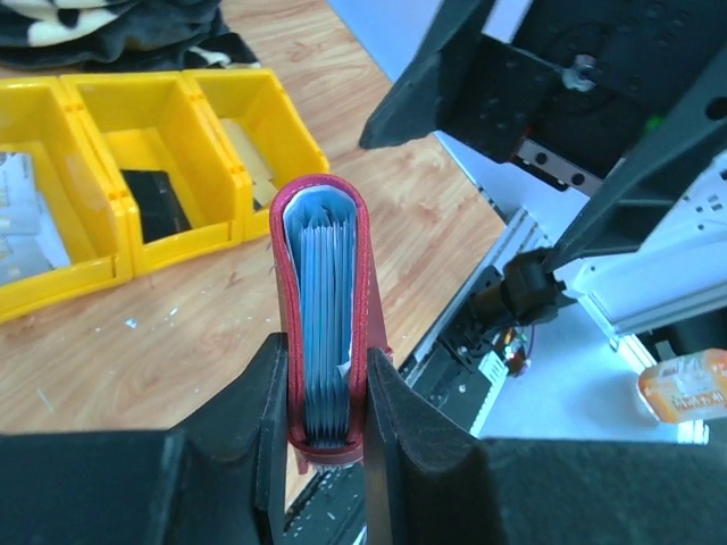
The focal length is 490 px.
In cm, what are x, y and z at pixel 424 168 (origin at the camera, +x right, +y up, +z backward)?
(9.7, 16.9, -80.7)

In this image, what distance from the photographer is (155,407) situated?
41.5 cm

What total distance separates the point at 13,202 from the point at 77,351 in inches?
5.64

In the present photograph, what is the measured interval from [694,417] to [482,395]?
456 mm

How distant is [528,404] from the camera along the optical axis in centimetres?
71.8

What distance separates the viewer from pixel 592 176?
0.766 ft

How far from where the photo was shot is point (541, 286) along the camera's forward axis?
0.613m

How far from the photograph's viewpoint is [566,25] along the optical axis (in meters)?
0.222

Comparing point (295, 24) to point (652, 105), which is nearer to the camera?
point (652, 105)

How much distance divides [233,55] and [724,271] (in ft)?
2.677

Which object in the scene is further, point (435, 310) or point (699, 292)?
point (699, 292)

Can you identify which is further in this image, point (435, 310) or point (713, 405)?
point (713, 405)

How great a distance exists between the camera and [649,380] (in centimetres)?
89.7

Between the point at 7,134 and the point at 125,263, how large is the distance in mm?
163

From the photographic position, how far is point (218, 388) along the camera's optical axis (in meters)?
0.456

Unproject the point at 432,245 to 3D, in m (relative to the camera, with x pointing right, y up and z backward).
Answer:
(0.099, 0.039, -0.735)

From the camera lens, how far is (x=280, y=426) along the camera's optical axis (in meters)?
0.076
